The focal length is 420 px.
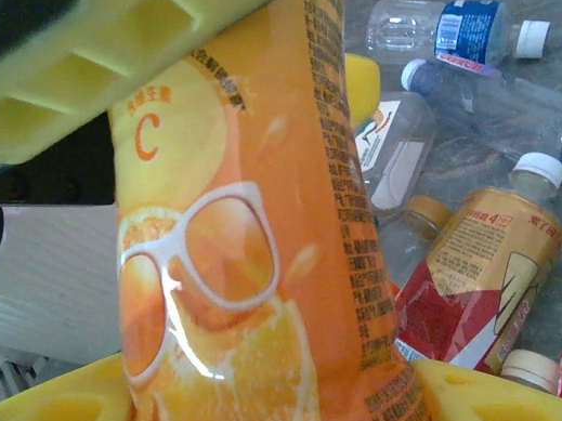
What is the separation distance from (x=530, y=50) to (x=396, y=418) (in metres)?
0.404

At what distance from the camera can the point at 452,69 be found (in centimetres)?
36.1

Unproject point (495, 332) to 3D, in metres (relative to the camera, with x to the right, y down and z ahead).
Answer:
(0.119, 0.068, 0.229)

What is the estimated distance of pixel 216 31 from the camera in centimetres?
6.2

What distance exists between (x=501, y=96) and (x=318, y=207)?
0.308 meters

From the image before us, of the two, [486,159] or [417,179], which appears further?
[417,179]

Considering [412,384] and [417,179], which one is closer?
[412,384]

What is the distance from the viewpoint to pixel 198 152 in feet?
0.209

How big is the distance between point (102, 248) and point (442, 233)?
1.076 feet

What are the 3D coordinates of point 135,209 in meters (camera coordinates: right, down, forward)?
(-0.023, 0.000, 0.067)

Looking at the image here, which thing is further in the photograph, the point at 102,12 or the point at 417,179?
the point at 417,179

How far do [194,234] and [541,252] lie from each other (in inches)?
9.76

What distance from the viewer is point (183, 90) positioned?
0.065 meters

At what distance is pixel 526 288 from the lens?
239mm

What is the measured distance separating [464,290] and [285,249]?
0.210 metres

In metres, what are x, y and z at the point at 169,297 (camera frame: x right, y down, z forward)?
(-0.016, 0.013, 0.062)

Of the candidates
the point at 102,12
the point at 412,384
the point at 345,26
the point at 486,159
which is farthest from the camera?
the point at 345,26

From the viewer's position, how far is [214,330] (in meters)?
0.060

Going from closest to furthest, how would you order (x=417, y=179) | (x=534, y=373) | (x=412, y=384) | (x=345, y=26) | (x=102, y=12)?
(x=102, y=12) → (x=412, y=384) → (x=534, y=373) → (x=417, y=179) → (x=345, y=26)

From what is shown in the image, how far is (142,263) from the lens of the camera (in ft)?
0.215

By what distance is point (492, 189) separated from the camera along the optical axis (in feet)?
0.869

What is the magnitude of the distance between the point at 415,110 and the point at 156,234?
32.9 cm

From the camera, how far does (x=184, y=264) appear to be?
62mm
